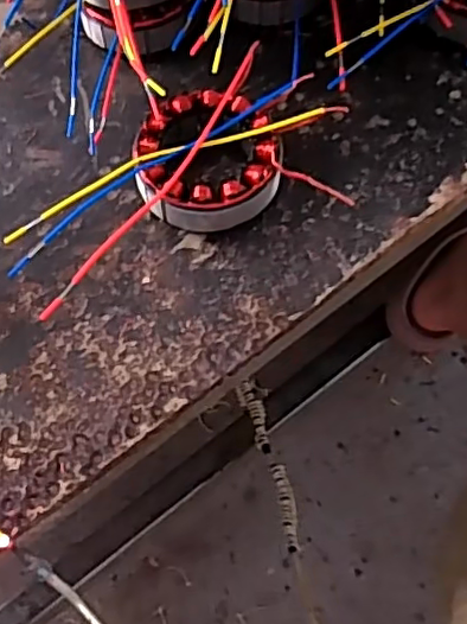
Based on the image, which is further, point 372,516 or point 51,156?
point 372,516

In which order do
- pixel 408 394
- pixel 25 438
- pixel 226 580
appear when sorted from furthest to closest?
pixel 408 394 → pixel 226 580 → pixel 25 438

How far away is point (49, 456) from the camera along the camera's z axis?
361 millimetres

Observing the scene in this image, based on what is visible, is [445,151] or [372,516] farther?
[372,516]

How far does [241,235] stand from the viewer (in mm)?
416

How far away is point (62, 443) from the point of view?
0.36 metres

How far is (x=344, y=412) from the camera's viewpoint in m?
0.93

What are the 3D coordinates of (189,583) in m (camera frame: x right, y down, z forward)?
(-0.057, 0.328, 0.852)

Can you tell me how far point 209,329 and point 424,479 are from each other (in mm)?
607

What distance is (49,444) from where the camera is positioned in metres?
0.36

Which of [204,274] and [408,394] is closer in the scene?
[204,274]

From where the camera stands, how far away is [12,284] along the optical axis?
0.40m

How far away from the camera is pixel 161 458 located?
0.90 m

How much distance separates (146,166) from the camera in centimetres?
39.3

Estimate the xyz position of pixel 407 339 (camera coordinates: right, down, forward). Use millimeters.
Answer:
(187, 29, 787)

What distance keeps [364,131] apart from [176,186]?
138 mm

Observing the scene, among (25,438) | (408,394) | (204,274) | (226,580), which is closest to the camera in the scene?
(25,438)

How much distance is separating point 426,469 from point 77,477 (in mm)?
651

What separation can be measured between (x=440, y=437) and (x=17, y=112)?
695 millimetres

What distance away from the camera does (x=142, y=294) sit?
400 millimetres

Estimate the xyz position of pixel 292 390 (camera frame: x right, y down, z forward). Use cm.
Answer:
(6.5, 8.9, 80.9)

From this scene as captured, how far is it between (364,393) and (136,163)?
0.62m

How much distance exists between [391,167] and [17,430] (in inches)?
10.81
